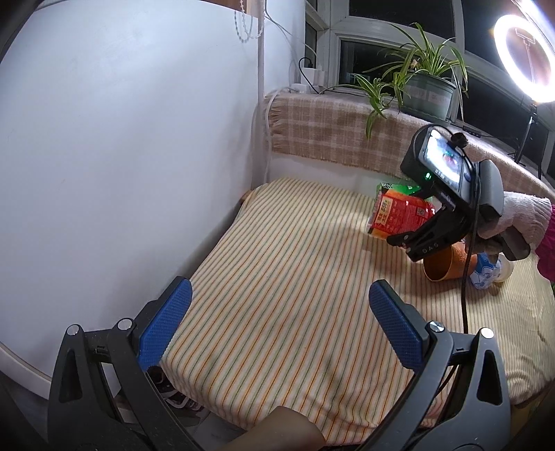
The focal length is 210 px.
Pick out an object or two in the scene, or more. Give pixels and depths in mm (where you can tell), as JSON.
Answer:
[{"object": "red bottle", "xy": [399, 217], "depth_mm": 274}, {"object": "plant", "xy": [423, 76], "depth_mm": 326}, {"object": "striped cloth", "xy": [295, 295], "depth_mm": 270}, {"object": "cup", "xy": [442, 265], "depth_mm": 264}, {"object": "ring light", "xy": [524, 49]}]

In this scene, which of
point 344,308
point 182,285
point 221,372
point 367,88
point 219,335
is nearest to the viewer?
point 182,285

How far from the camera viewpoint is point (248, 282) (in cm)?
28.7

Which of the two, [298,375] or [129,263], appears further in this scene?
[129,263]

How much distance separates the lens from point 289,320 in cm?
24.0

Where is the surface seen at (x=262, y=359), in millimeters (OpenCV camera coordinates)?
(-16, 153, 200)

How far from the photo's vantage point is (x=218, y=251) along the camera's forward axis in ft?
1.097

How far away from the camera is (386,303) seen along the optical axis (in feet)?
0.272

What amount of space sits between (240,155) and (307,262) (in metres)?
0.278

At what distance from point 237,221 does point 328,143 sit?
25.8 centimetres

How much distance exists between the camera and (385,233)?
0.960 ft

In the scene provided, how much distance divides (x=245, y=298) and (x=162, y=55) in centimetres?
34.7

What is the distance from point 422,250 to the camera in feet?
0.694

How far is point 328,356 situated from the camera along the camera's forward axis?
0.199 metres

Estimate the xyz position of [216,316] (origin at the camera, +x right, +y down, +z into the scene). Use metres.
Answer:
(-0.077, 0.121, 0.243)

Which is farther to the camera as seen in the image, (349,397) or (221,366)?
(221,366)

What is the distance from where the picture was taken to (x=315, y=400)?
159mm

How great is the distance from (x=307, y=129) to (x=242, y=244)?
0.286 metres
